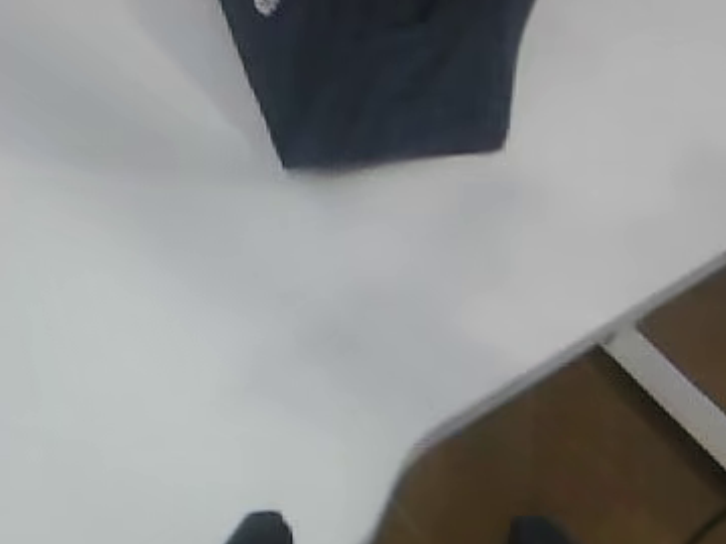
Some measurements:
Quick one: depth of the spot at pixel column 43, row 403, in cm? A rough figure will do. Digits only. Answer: 41
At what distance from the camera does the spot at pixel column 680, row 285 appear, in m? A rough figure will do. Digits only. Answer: 0.51
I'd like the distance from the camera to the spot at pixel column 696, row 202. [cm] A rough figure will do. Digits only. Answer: 54
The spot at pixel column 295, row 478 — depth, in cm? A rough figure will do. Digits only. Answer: 41
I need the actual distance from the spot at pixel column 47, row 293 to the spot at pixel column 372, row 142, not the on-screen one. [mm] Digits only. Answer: 181
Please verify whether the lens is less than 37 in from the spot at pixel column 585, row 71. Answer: Yes.
